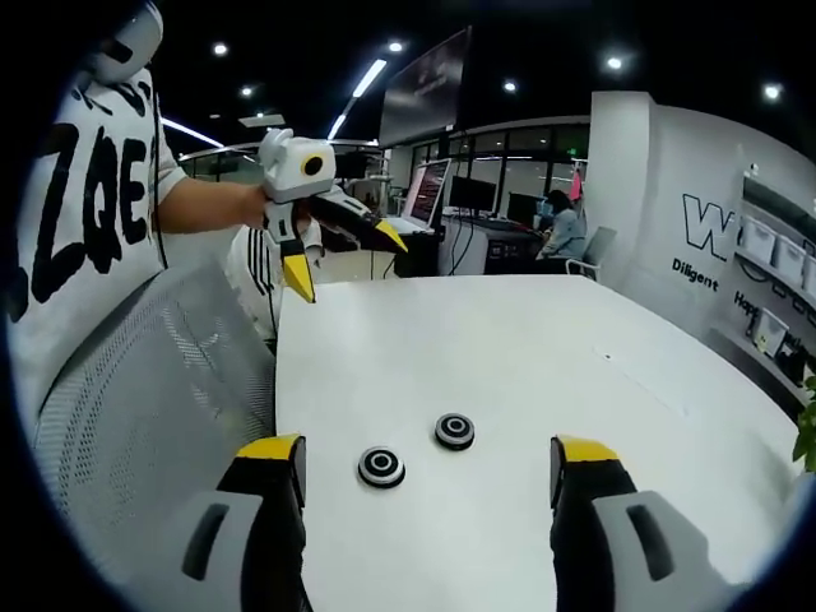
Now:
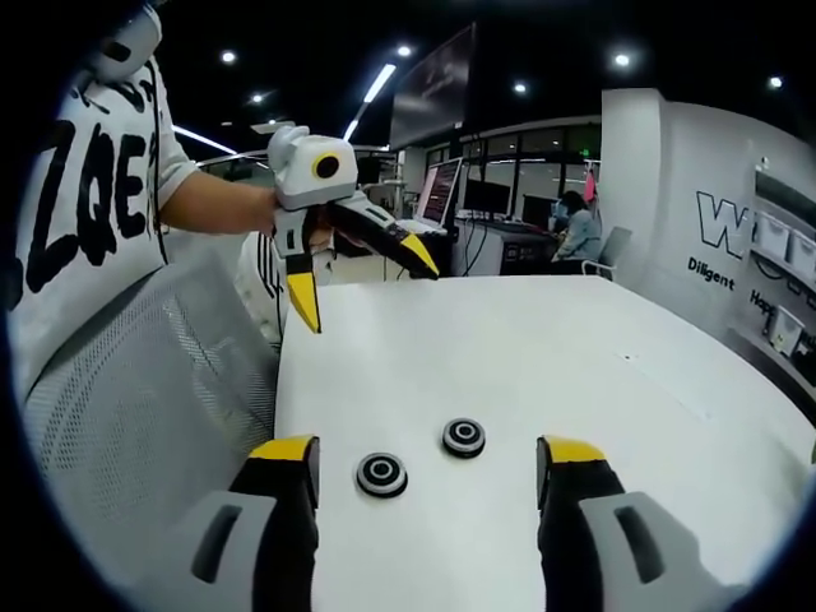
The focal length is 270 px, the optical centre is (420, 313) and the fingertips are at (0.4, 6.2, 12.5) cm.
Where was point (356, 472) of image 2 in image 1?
[357, 464]
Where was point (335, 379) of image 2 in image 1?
[330, 376]
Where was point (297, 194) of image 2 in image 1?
[286, 189]
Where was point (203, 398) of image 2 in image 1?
[199, 400]
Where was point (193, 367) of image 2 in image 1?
[195, 370]
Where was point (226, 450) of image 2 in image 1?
[229, 449]
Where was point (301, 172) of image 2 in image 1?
[290, 170]
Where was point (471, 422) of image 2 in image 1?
[461, 417]
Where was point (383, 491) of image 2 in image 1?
[383, 482]
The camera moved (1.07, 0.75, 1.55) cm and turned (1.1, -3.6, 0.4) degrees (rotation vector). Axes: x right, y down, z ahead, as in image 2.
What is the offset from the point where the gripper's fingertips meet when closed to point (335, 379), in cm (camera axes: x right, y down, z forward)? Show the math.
Same point in image 1: (330, 376)
Lens distortion: too large to triangulate
Depth: about 32.9 cm
Right of the camera: about -11.0 cm
Down from the camera: about 8.5 cm
Offset = (right, down, depth) - fingertips = (-11.0, 8.5, 32.9) - (0.4, 6.2, 12.5) = (-11.4, 2.3, 20.4) cm
Between the fingers? no
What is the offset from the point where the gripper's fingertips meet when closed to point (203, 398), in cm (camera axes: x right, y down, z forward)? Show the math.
Same point in image 1: (199, 400)
Lens distortion: too large to triangulate
Depth: about 18.0 cm
Right of the camera: about -20.1 cm
Down from the camera: about 7.9 cm
Offset = (right, down, depth) - fingertips = (-20.1, 7.9, 18.0) - (0.4, 6.2, 12.5) = (-20.5, 1.7, 5.5) cm
Between the fingers? no
